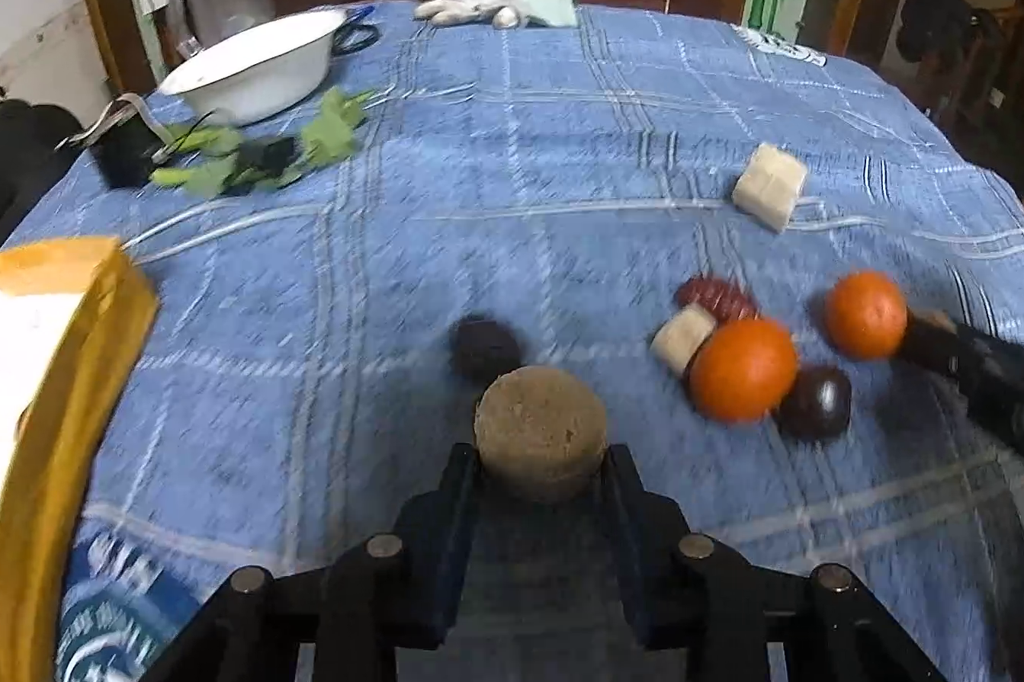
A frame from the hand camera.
Suppose the dark round fruit near (485,347) and the red date swapped positions. From the camera's view, which side of the dark round fruit near (485,347) would the red date sit on, left or right? left
Which way, left or right, would the dark plum-like fruit near (816,400) travel in the picture if someone kicked it straight at the dark round fruit near (485,347)? left
Laying a cloth over one half of the frame, left or right, which half leaves the white bowl near (256,68) uncovered? right
If a waterline drawn on the image rose steadily from its bottom edge, which of the dark plum-like fruit near (816,400) or the red date would it reach last? the red date
